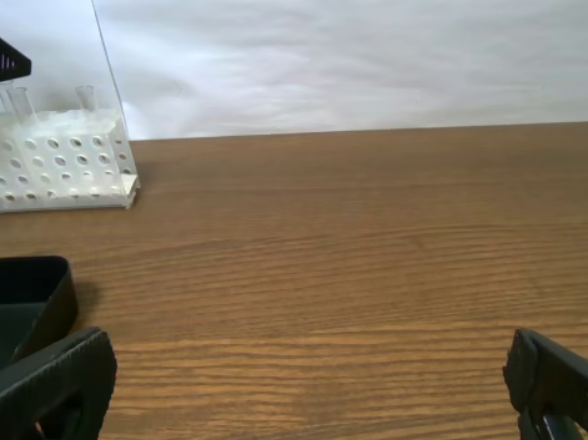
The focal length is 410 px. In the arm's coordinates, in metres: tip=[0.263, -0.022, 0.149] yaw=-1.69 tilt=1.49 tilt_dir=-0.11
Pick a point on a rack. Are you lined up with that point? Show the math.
Rack: at (34, 163)
Where the gripper would land if lowered vertically: below the picture
Gap right in the picture ≈ -0.288 m
Gap up in the picture ≈ 0.307 m
Picture right, in the arm's axes = (cos(yaw), sin(yaw)) = (cos(-1.69), sin(-1.69)) = (-0.119, -0.993)
Picture up, in the arm's axes = (-sin(yaw), cos(yaw)) = (0.993, -0.119)
Move = gap right × picture right + gap up × picture up = -0.288 × (-0.119, -0.993) + 0.307 × (0.993, -0.119) = (0.339, 0.249) m
New position = tip + move = (0.263, -0.022) + (0.339, 0.249) = (0.602, 0.227) m
Length of the move = √(0.339² + 0.249²) = 0.421 m
Lined up (within 0.02 m)? 0.421 ≥ 0.02, so no
